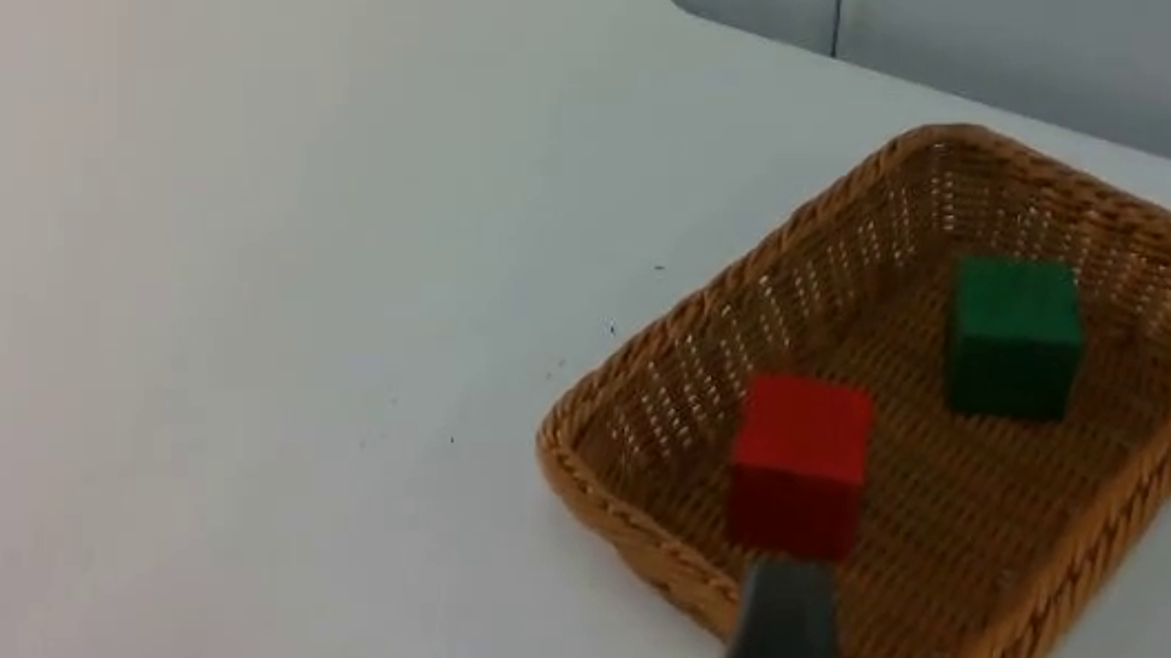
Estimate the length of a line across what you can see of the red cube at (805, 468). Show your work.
Actual size: about 4.9 cm
Edges: (731, 459), (863, 475)
Apparent size = sqrt((863 - 731)^2 + (475 - 459)^2) = 133 px
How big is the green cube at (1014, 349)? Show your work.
Actual size: about 6.7 cm
Edges: (1010, 416), (1020, 260)
Apparent size = sqrt((1020 - 1010)^2 + (416 - 260)^2) = 156 px
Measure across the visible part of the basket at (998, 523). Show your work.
Actual size: about 19.7 cm
Edges: (742, 258), (1123, 553)
Apparent size = sqrt((1123 - 742)^2 + (553 - 258)^2) = 482 px
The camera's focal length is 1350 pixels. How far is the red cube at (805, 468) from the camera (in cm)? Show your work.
Distance from the camera = focal length * actual size / apparent size = 1350 * 4.9 / 133 = 49.7 cm
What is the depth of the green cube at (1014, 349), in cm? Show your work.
Distance from the camera = focal length * actual size / apparent size = 1350 * 6.7 / 156 = 58.0 cm
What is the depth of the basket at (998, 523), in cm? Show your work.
Distance from the camera = focal length * actual size / apparent size = 1350 * 19.7 / 482 = 55.2 cm
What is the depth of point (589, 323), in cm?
64.5
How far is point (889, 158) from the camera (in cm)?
63.6
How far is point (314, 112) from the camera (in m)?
0.77
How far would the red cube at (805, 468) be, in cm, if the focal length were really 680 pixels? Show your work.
Distance from the camera = focal length * actual size / apparent size = 680 * 4.9 / 133 = 25.1 cm
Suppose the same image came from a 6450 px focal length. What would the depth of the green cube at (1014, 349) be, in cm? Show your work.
Distance from the camera = focal length * actual size / apparent size = 6450 * 6.7 / 156 = 277.0 cm
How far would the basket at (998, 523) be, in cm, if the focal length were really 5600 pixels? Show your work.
Distance from the camera = focal length * actual size / apparent size = 5600 * 19.7 / 482 = 228.9 cm
